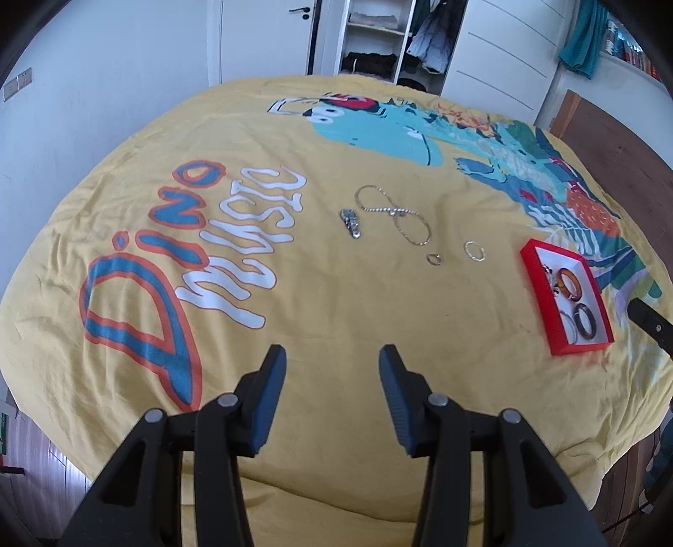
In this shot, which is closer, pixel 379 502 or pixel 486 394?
pixel 379 502

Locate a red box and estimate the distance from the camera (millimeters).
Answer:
[535,277], 333 millimeters

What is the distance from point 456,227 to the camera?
15.06 inches

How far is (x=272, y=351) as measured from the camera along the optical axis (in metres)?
0.11

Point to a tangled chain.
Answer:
(393, 211)

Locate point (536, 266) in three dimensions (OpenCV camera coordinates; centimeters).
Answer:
(33.9, -2.8, 33.3)

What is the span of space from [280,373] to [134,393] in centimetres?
18.6

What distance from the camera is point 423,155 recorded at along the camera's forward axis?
1.681 ft

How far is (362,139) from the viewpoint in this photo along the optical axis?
0.51m

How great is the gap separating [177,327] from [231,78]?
2358mm

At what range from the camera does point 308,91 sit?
2.466 ft

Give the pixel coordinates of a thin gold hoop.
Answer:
(475,252)

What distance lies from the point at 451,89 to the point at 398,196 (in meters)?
1.41

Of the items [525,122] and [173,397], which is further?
[525,122]

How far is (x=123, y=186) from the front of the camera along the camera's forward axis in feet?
1.16

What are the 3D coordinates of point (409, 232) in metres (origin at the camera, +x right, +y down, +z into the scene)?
(0.109, -0.073, 0.358)

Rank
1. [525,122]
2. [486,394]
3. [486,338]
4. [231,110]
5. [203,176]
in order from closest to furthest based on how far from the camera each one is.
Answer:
[486,394]
[486,338]
[203,176]
[231,110]
[525,122]

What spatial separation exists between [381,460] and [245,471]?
4.64 inches

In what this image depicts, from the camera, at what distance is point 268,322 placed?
246mm

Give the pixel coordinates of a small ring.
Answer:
(434, 259)

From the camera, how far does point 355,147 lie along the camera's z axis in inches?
18.97
